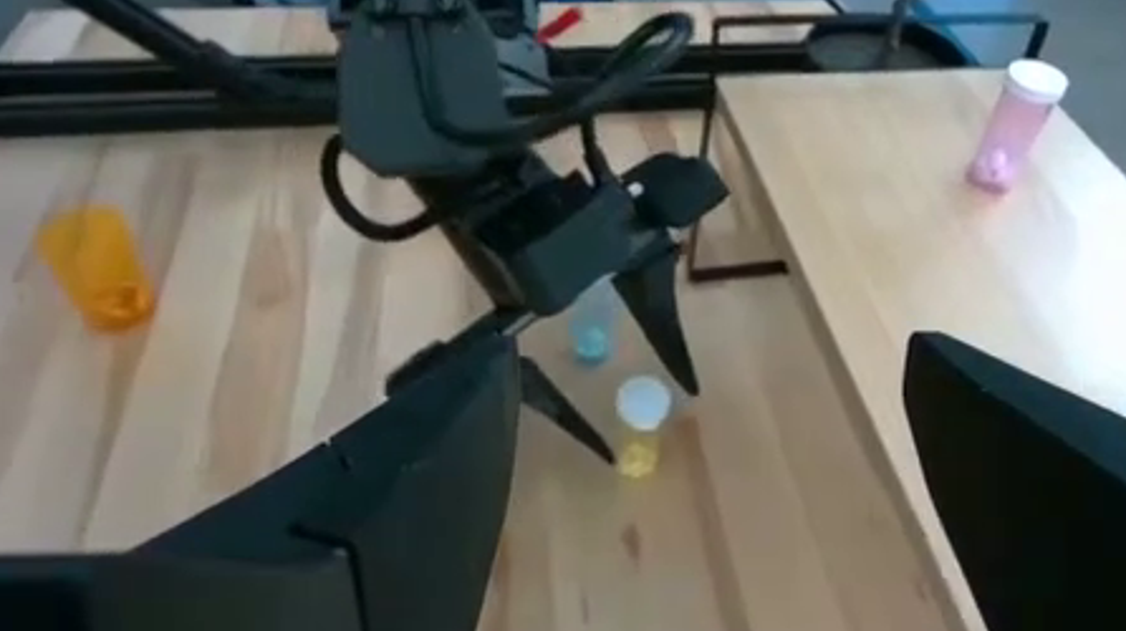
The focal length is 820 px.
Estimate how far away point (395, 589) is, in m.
0.067
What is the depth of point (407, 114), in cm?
28.6
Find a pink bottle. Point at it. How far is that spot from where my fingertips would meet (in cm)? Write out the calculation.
Where the fingertips would meet: pixel (732, 381), depth ≈ 10.9 cm
Pink bottle: pixel (1038, 84), depth ≈ 36.7 cm
Ahead = object depth - fingertip depth = 36.7 - 10.9 = 25.8 cm
Right of the fingertips ≈ 16.3 cm
Down from the fingertips ≈ -8.9 cm
Distance = √(ahead² + right² + down²) = √(25.8² + 16.3² + (-8.9)²) = 31.8 cm
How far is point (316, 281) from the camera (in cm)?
51.8
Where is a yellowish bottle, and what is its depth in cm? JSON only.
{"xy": [645, 395], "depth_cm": 40.3}
